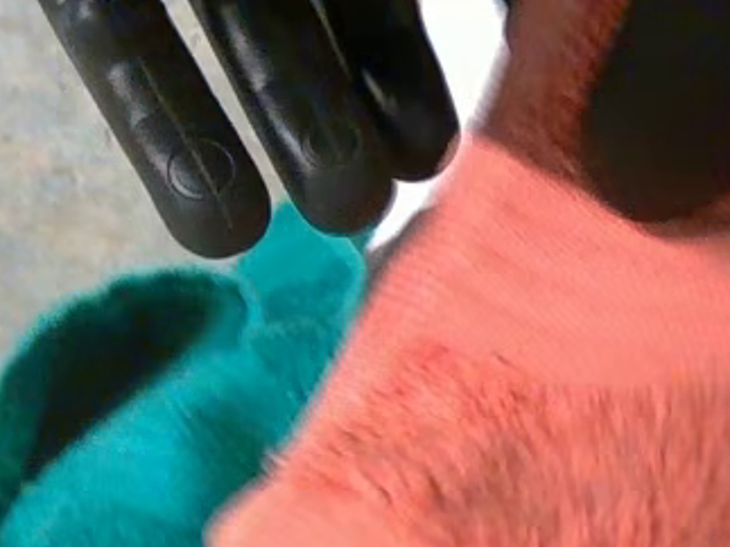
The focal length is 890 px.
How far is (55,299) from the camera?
552mm

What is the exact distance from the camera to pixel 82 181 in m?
0.538

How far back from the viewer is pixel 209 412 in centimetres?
17.5

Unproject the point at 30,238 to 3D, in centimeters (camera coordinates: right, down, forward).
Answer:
(-19.5, -2.1, 54.0)

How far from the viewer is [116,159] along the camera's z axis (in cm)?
53.9

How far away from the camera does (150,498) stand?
0.172m

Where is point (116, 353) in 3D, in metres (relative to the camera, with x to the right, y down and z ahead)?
(-0.062, 0.020, 0.230)

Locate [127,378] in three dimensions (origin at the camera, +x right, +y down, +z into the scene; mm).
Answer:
(-59, 26, 232)

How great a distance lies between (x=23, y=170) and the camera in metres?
0.530

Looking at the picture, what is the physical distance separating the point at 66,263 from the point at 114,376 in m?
0.340

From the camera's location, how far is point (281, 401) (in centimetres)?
17.5

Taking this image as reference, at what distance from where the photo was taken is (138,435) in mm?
179

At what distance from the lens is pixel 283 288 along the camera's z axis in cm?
33.0

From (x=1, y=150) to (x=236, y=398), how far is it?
0.404 m
